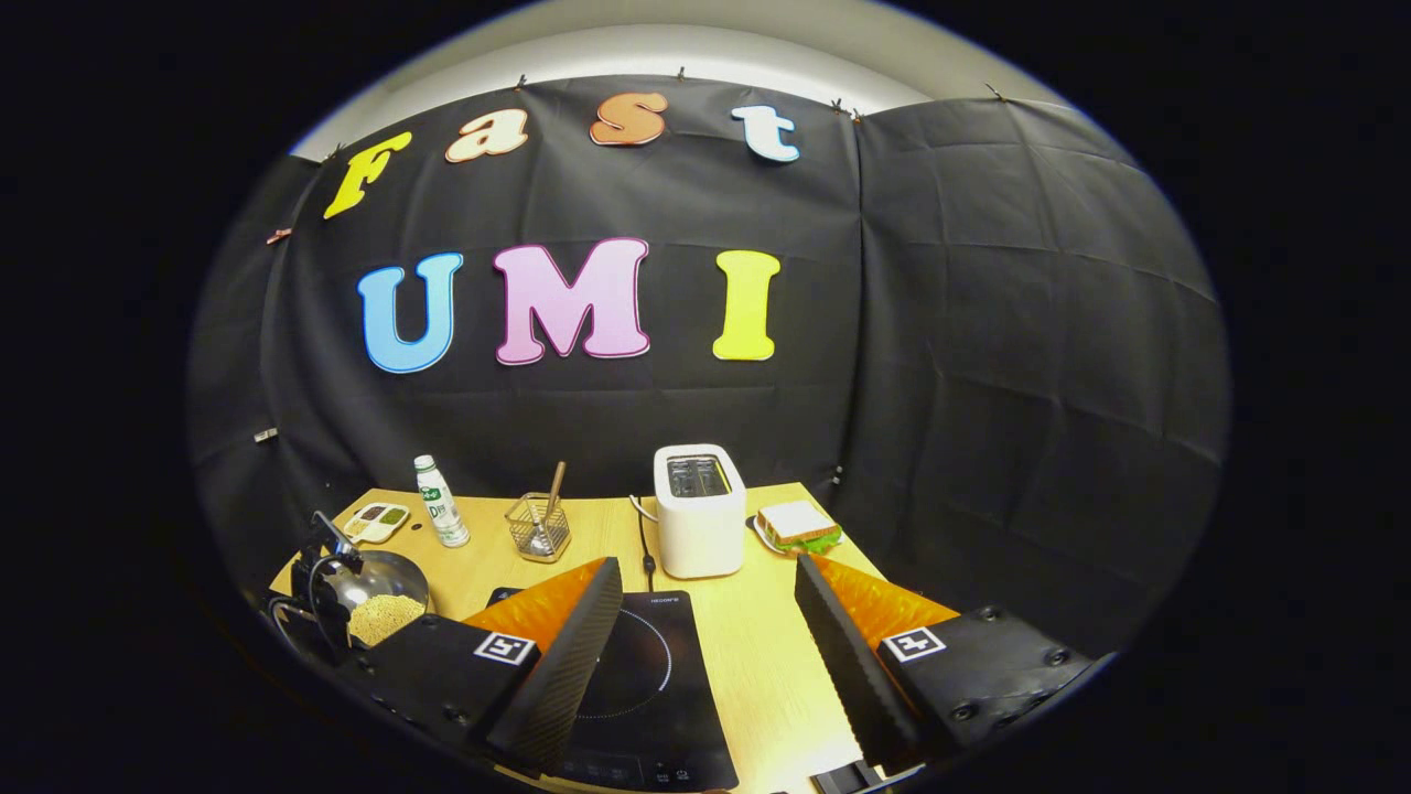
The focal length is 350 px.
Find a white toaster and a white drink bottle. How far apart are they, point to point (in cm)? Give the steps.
White toaster: at (692, 467), depth ≈ 56.3 cm
White drink bottle: at (453, 533), depth ≈ 49.5 cm
Gap across the image ≈ 48.2 cm
Depth gap = 56.3 - 49.5 = 6.8 cm
Total distance = √(gap across the image² + depth gap²) = √(48.2² + 6.8²) = 48.7 cm
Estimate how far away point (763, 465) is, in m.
0.976
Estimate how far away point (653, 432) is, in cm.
87.8
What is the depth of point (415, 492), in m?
0.724
